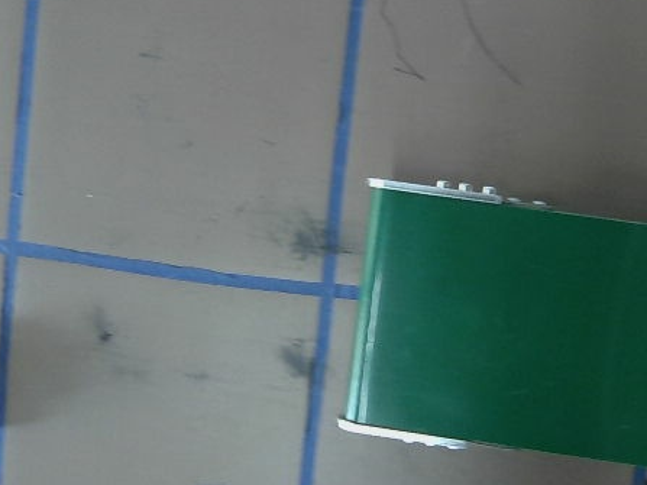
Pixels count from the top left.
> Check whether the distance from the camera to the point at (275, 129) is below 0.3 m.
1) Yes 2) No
2
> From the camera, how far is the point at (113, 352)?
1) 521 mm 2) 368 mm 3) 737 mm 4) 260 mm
1
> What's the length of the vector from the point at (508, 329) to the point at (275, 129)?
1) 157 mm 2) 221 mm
2
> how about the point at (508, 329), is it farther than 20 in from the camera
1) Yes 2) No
2
